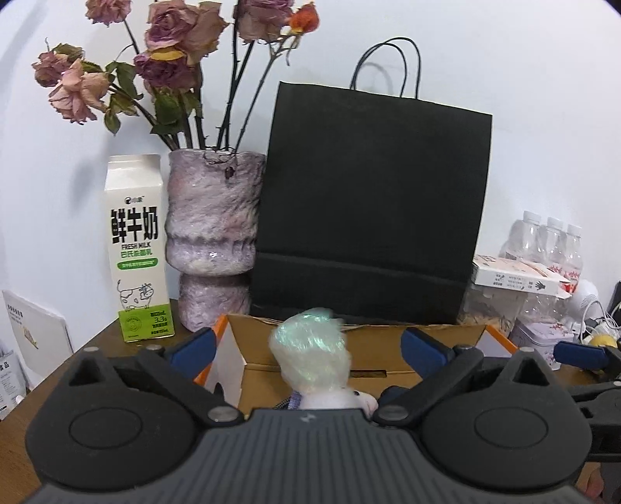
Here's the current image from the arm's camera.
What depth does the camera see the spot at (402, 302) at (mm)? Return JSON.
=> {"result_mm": 323}
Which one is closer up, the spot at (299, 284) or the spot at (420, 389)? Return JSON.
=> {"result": "spot at (420, 389)"}
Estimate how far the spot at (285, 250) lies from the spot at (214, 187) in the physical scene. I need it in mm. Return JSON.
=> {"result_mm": 105}
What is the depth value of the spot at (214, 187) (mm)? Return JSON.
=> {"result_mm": 298}
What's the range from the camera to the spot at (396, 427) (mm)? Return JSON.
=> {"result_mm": 56}
